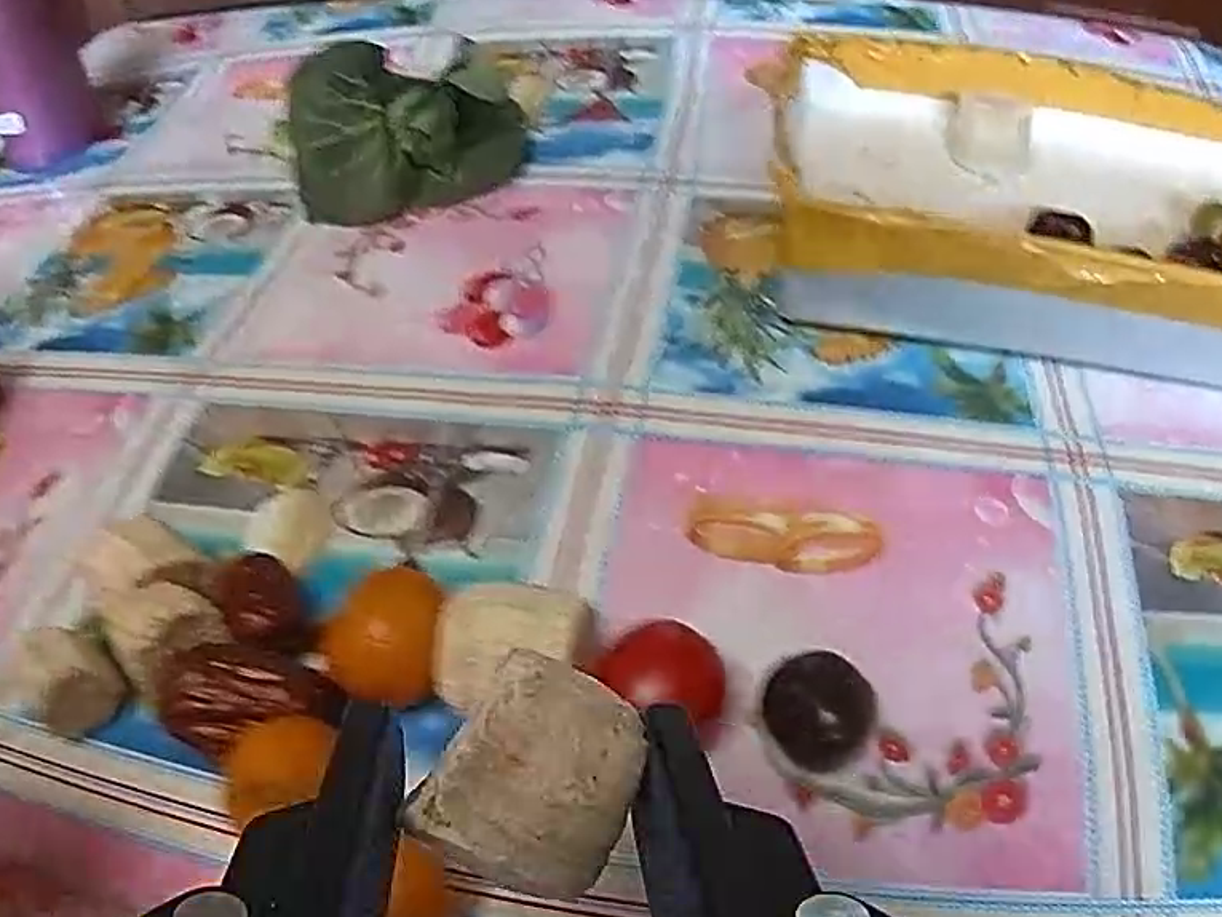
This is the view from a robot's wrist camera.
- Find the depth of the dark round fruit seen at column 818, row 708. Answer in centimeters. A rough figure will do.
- 20cm
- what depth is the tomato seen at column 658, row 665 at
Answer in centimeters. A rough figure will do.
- 20cm
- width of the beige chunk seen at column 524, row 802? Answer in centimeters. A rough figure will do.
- 2cm
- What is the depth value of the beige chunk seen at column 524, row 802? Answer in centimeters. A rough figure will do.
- 10cm
